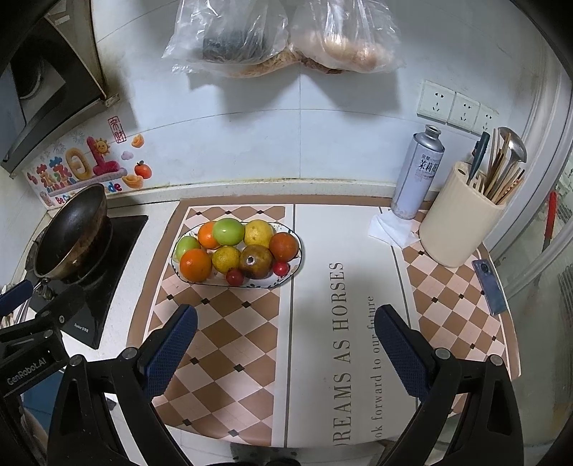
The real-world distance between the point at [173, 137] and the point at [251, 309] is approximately 43.2 cm.
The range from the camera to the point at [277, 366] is 32.3 cm.
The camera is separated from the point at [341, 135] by 43.9 cm.
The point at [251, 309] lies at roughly 38.7 cm from the camera.
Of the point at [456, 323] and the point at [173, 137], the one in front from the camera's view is the point at [456, 323].
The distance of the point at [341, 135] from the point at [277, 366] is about 47.6 cm.
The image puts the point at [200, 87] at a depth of 34.6 cm.
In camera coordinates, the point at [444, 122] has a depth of 35.8 cm.
